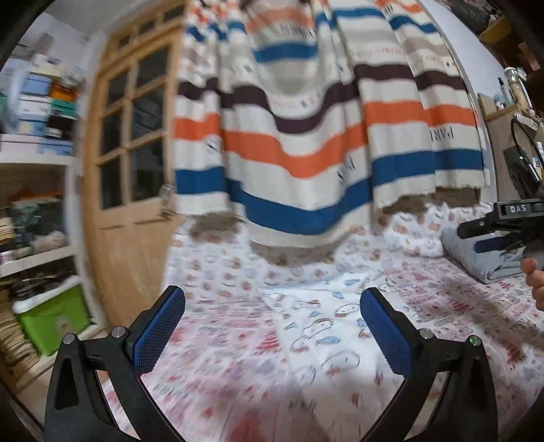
1. Is the point at (359, 97) at less than 10 inches from the camera?
no
2. Measure the straight-line distance from the point at (126, 133) to the point at (413, 115). Use inches.
Close to 45.3 inches.
3. Tell me the distance from the camera to the point at (226, 81). Use inches.
I'd say 18.6 inches.
4. Give the depth of the point at (413, 115) relative to the camera. Use inches.
Estimated at 15.3 inches.
5. farther from camera: the point at (368, 358) than the point at (126, 133)?
no
